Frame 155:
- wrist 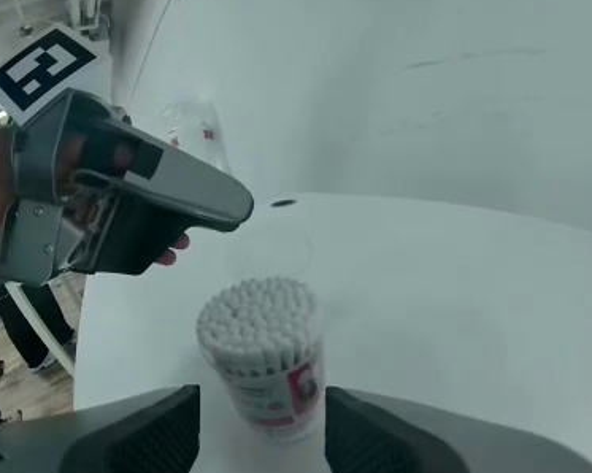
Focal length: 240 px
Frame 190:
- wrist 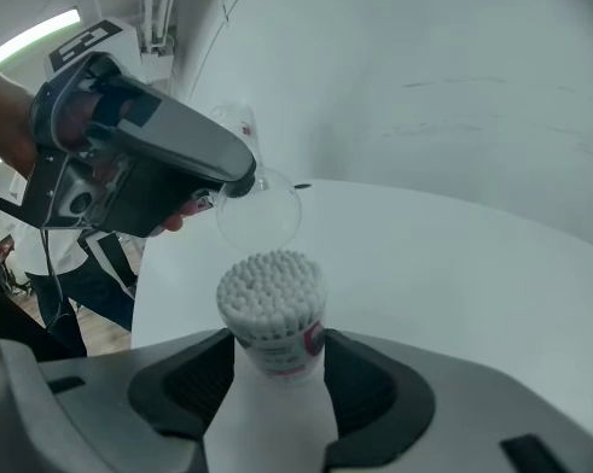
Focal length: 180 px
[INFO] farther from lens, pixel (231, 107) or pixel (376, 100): Pixel (231, 107)
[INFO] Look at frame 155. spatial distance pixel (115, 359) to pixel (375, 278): 282 mm
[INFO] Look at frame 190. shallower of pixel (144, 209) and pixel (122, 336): Pixel (144, 209)
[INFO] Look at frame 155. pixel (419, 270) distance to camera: 254 mm
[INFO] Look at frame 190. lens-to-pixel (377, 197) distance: 425 mm
